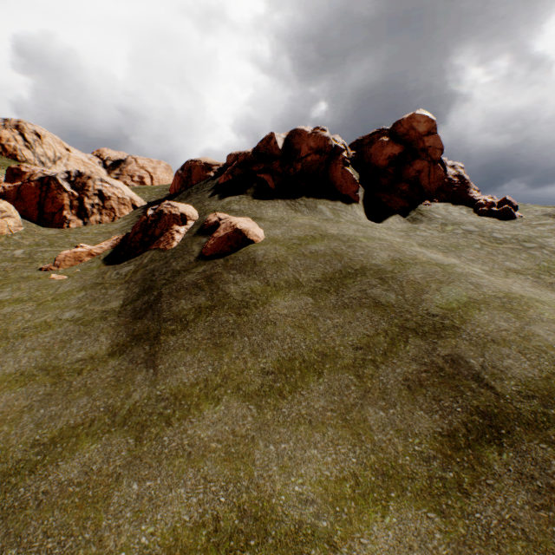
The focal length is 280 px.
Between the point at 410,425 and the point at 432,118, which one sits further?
the point at 432,118

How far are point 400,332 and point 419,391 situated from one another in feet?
6.91

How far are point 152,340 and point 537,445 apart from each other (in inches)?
426

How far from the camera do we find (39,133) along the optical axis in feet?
162

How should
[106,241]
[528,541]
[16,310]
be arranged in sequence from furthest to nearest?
[106,241]
[16,310]
[528,541]

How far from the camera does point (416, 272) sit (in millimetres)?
11742

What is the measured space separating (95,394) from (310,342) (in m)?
6.68

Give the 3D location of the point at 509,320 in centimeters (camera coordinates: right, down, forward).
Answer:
(765, 142, 916)

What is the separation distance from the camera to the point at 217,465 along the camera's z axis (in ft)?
20.5

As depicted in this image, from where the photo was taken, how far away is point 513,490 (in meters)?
5.69

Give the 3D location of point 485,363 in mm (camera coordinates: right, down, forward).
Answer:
(5868, 2438, 7840)

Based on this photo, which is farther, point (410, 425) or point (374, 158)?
point (374, 158)

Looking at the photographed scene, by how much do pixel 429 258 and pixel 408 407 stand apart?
318 inches

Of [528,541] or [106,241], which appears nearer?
[528,541]

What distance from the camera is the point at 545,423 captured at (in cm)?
651

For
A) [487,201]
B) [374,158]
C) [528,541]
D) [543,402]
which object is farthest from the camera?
[374,158]

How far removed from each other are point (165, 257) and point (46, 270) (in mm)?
8654

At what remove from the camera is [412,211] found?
22.6 metres

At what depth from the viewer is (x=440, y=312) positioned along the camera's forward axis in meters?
9.72

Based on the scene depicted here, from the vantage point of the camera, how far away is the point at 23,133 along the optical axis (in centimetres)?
4697

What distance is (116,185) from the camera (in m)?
29.6

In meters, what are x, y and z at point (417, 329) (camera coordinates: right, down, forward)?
(4.69, 1.76, 9.30)

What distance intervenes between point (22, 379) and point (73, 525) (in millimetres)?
6033
